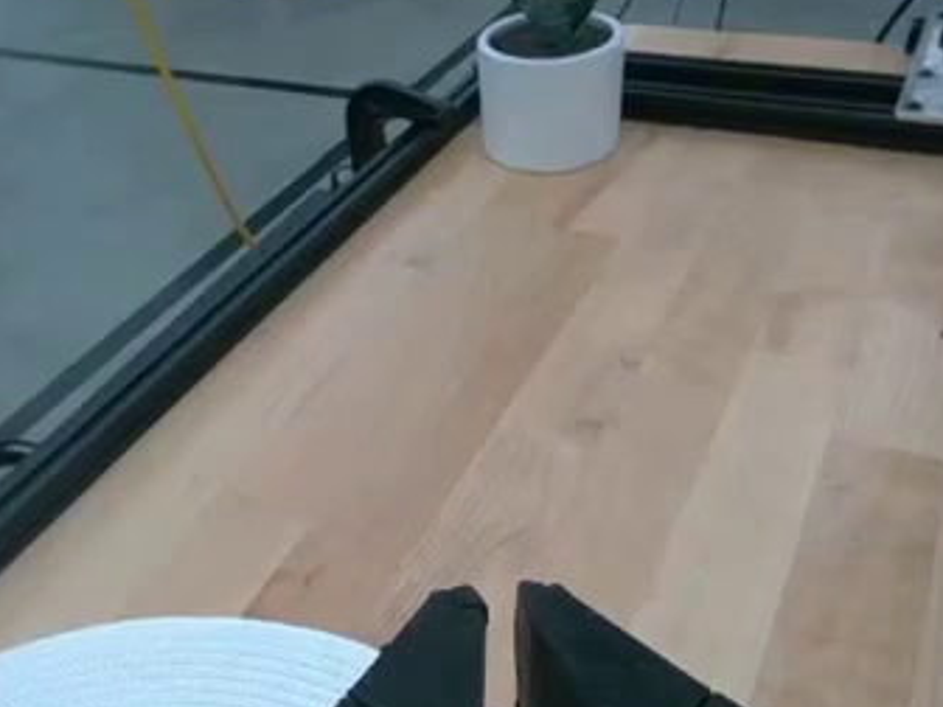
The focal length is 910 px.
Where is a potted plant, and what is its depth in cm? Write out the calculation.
Position in the image: (554, 46)
Edge pixels: (478, 54), (623, 51)
Apparent size = sqrt((623 - 478)^2 + (54 - 51)^2) = 145 px
Actual size ≈ 9.1 cm
Depth = focal length * actual size / apparent size = 910 * 9.1 / 145 = 57.1 cm
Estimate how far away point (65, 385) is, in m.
1.979
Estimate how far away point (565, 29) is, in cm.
56.9
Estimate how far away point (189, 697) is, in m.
0.334
